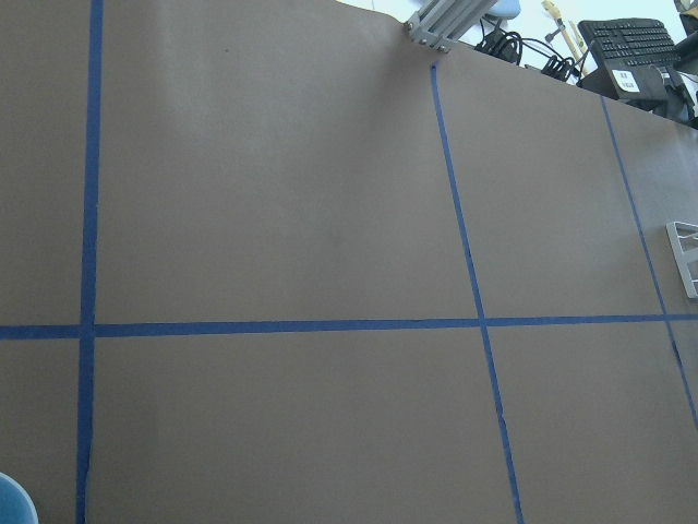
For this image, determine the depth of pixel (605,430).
24.7 inches
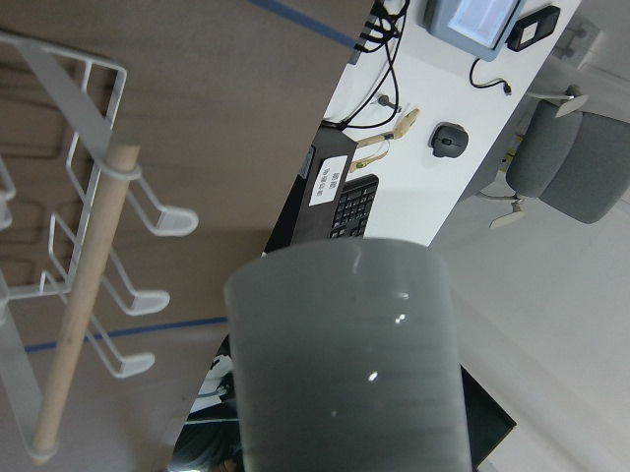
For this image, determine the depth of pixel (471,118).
37.3 inches
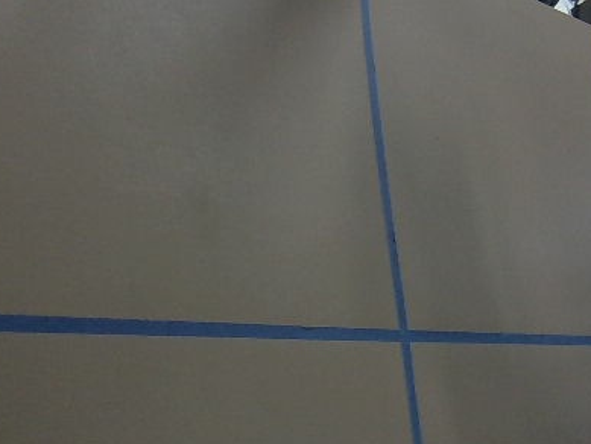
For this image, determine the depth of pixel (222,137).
20.5 inches
